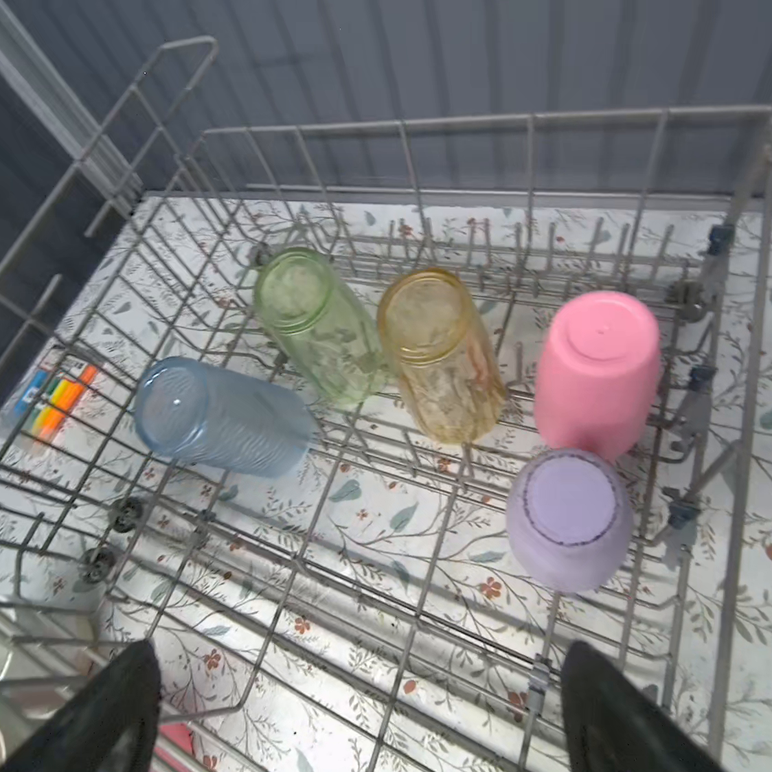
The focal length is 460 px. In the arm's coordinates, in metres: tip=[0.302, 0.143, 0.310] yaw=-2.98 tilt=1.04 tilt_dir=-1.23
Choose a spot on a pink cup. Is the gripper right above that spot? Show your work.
Pink cup: at (597, 379)
Spot straight below the gripper: (474, 691)
Offset right in the image ≈ 0.101 m
Offset up in the image ≈ 0.143 m
Image right, in the arm's axes = (cos(yaw), sin(yaw)) = (cos(-2.98), sin(-2.98)) = (-0.987, -0.161)
Image up, in the arm's axes = (-sin(yaw), cos(yaw)) = (0.161, -0.987)
Move = offset right * image right + offset up * image up = 0.101 * (-0.987, -0.161) + 0.143 * (0.161, -0.987) = (-0.077, -0.157) m
Goal = tip + move = (0.302, 0.143) + (-0.077, -0.157) = (0.225, -0.014) m
Length of the move = sqrt((-0.077)^2 + (-0.157)^2) = 0.175 m
Lined up (within 0.02 m)? 0.175 >= 0.02, so no
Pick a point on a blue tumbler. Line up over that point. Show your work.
Blue tumbler: at (212, 416)
Spot straight below the gripper: (474, 691)
Offset right in the image ≈ -0.143 m
Offset up in the image ≈ 0.152 m
Image right, in the arm's axes = (cos(yaw), sin(yaw)) = (cos(-2.98), sin(-2.98)) = (-0.987, -0.161)
Image up, in the arm's axes = (-sin(yaw), cos(yaw)) = (0.161, -0.987)
Move = offset right * image right + offset up * image up = -0.143 * (-0.987, -0.161) + 0.152 * (0.161, -0.987) = (0.166, -0.127) m
Goal = tip + move = (0.302, 0.143) + (0.166, -0.127) = (0.468, 0.016) m
Length of the move = sqrt(0.166^2 + (-0.127)^2) = 0.209 m
Lined up to begin with (within 0.02 m)? 0.209 >= 0.02, so no
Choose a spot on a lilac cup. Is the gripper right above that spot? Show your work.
Lilac cup: at (569, 507)
Spot straight below the gripper: (474, 691)
Offset right in the image ≈ 0.071 m
Offset up in the image ≈ 0.074 m
Image right, in the arm's axes = (cos(yaw), sin(yaw)) = (cos(-2.98), sin(-2.98)) = (-0.987, -0.161)
Image up, in the arm's axes = (-sin(yaw), cos(yaw)) = (0.161, -0.987)
Move = offset right * image right + offset up * image up = 0.071 * (-0.987, -0.161) + 0.074 * (0.161, -0.987) = (-0.058, -0.084) m
Goal = tip + move = (0.302, 0.143) + (-0.058, -0.084) = (0.244, 0.059) m
Length of the move = sqrt((-0.058)^2 + (-0.084)^2) = 0.102 m
Lined up (within 0.02 m)? 0.102 >= 0.02, so no
